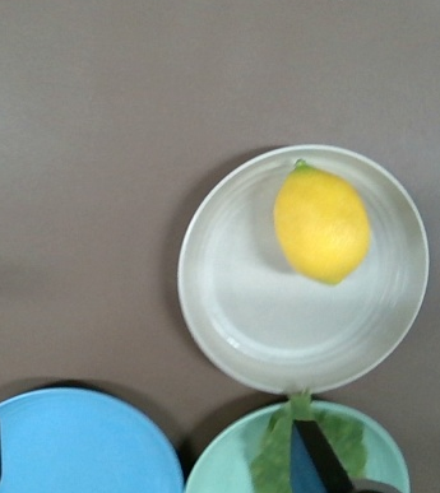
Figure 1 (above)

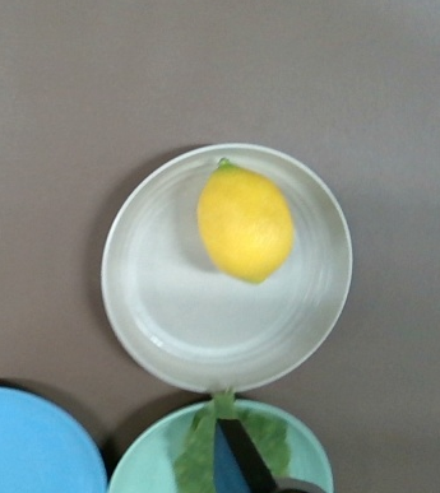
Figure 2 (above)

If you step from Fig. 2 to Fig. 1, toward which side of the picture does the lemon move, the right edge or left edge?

right edge

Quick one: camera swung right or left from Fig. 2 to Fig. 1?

left

